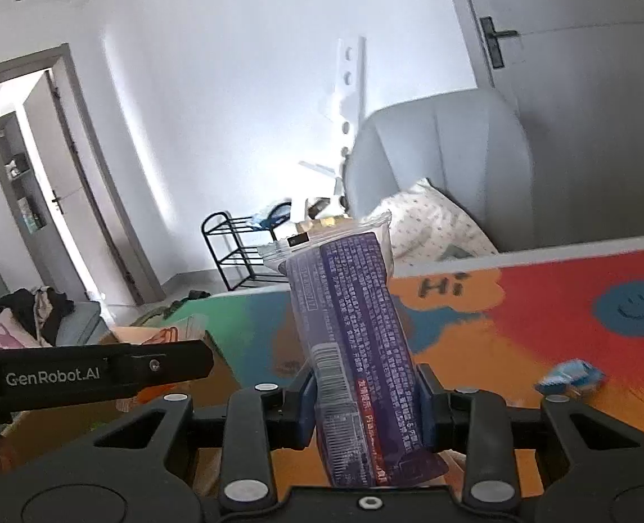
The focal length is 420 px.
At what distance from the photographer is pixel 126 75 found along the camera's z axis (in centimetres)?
246.4

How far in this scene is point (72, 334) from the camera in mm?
1548

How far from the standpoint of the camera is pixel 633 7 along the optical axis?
1151 mm

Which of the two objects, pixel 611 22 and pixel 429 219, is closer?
pixel 429 219

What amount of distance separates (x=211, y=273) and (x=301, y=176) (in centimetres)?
132.8

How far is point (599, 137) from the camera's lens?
150.5cm

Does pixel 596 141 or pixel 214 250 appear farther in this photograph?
pixel 214 250

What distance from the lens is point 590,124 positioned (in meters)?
1.501

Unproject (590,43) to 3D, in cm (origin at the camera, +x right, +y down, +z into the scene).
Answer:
(110.8, -94.5, 133.4)

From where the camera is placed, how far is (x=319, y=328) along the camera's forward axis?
0.131 metres

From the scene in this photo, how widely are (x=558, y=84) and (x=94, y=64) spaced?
2968 mm

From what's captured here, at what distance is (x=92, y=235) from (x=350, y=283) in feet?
11.213

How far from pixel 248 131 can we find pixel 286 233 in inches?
24.85

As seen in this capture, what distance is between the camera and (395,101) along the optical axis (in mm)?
1853

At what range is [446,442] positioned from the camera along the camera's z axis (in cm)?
9.3

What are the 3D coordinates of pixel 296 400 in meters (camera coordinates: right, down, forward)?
(-0.007, 0.035, 0.103)

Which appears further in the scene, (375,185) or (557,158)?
(557,158)
